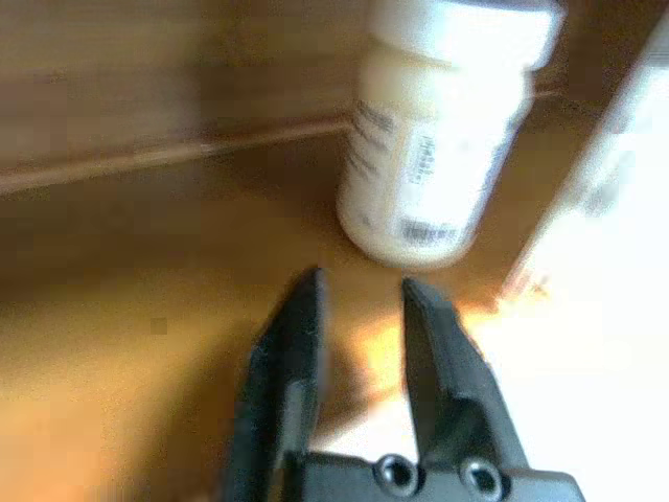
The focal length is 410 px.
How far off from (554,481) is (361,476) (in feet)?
0.095

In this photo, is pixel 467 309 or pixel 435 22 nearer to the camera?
pixel 435 22

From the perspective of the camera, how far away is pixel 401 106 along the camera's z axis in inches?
4.66

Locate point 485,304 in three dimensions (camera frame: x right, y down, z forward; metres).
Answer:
(0.052, 0.018, 0.140)

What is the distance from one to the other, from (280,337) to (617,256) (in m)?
0.121

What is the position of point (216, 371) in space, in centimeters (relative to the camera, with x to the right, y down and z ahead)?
(-3.0, 3.1, 10.6)

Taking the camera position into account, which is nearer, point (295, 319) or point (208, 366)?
point (295, 319)

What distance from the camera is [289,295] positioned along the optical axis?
0.094m

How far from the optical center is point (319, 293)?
94 mm

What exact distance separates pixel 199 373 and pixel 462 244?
10.5 cm

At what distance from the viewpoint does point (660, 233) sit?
5.30 inches

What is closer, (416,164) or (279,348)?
(279,348)

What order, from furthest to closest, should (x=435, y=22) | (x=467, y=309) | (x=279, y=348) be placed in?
(x=467, y=309) > (x=435, y=22) > (x=279, y=348)

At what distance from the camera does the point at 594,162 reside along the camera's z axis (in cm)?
10.8

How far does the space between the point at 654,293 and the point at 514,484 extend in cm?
12.0

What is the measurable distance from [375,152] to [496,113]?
0.121 feet

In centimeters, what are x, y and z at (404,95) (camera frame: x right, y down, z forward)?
(2.0, -4.5, 11.7)

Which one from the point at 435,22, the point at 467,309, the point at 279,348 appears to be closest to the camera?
the point at 279,348

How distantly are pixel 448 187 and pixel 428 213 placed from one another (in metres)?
0.011

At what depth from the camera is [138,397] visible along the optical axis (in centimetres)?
10.3

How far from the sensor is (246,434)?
0.068 meters

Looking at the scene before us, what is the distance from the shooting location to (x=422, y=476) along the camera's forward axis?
0.194 feet

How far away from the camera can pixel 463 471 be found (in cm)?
6.1
